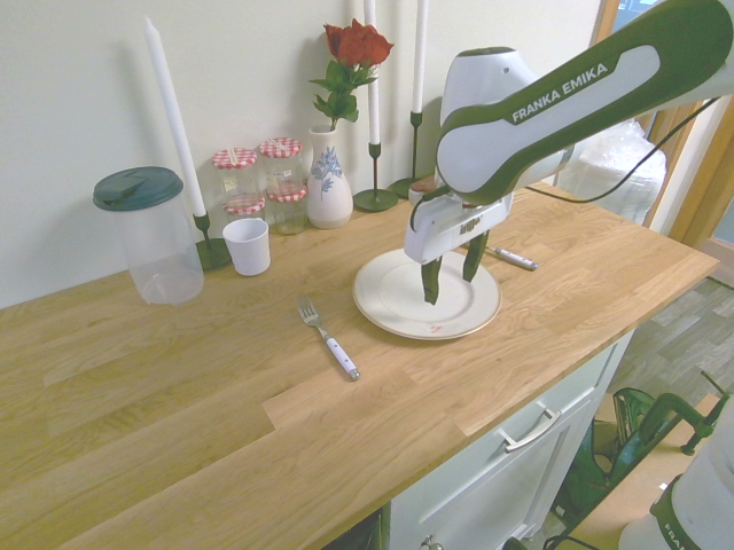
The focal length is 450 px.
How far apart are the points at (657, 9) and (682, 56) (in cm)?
3.9
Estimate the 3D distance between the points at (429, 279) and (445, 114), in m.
0.238
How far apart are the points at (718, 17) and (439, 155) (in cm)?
23.7
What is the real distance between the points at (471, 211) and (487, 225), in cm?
5.8
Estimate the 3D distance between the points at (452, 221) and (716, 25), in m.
0.349
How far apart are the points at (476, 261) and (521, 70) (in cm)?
30.7
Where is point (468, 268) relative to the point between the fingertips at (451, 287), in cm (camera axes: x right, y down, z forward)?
3.0, -3.0, 1.1
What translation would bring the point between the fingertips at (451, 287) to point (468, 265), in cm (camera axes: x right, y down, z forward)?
3.0, -3.5, 0.8
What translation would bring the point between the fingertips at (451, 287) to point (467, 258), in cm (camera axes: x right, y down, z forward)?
2.7, -4.6, 0.4
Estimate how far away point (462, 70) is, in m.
0.517
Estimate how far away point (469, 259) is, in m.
0.730
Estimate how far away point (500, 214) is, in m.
0.694
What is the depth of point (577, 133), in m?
0.370
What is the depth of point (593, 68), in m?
0.344
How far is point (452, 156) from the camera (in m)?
0.451
